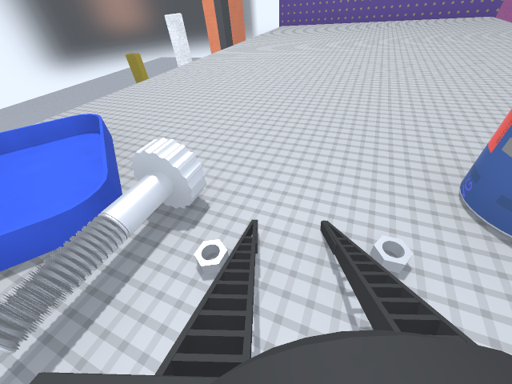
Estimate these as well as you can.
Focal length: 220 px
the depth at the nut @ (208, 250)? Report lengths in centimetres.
12.9
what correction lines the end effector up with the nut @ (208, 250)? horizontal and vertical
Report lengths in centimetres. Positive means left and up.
[4.8, -1.0]
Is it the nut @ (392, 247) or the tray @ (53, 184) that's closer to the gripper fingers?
nut
